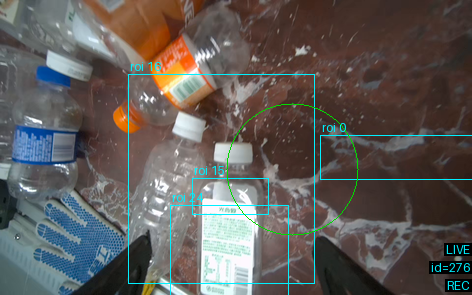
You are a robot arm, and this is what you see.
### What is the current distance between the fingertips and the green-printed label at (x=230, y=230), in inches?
2.9

